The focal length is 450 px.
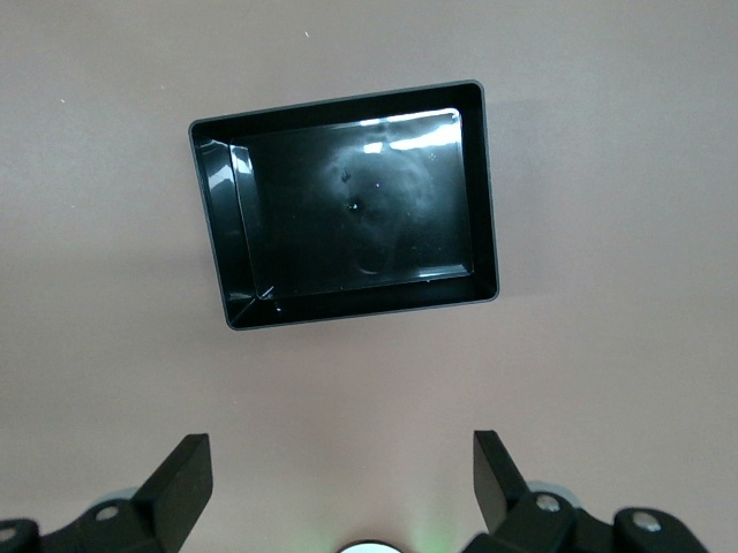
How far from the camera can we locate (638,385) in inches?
24.66

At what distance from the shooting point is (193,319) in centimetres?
63.6

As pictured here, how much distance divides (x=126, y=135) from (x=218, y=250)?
22.1cm

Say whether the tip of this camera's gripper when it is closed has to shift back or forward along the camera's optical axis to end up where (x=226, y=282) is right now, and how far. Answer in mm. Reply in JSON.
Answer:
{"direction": "forward", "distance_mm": 370}

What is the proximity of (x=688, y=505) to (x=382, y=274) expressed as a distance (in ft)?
1.898

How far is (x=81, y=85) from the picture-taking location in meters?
0.572

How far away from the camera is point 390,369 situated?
2.095ft

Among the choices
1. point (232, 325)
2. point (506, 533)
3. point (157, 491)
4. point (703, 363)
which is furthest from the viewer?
point (703, 363)

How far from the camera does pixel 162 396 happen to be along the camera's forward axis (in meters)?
0.663

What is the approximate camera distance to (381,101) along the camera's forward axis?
50.2 centimetres

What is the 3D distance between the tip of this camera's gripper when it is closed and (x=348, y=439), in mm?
533

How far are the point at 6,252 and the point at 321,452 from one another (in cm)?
53.3

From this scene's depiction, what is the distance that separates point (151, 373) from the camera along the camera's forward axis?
655mm

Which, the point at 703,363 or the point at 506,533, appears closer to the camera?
the point at 506,533

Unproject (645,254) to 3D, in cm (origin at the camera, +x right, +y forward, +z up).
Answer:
(36.2, 58.7, 3.2)

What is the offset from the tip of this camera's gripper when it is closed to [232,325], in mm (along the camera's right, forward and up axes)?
(-152, 356, 5)

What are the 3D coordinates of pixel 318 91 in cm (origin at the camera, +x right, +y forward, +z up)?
(-6.7, 56.5, 23.7)

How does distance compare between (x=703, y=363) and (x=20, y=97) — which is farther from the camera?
(x=703, y=363)

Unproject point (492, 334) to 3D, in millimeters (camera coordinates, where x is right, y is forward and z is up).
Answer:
(168, 621, -79)

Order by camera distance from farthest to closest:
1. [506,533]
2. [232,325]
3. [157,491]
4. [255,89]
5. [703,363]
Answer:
[703,363], [255,89], [232,325], [157,491], [506,533]

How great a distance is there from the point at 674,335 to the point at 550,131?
32.9 centimetres

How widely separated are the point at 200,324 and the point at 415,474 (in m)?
0.389

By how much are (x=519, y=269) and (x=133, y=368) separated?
22.54 inches

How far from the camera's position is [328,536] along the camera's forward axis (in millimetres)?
703

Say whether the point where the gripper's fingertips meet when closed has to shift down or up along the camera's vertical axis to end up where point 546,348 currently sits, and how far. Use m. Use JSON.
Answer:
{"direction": "down", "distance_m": 0.038}

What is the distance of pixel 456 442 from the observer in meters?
0.658

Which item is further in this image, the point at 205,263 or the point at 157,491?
the point at 205,263
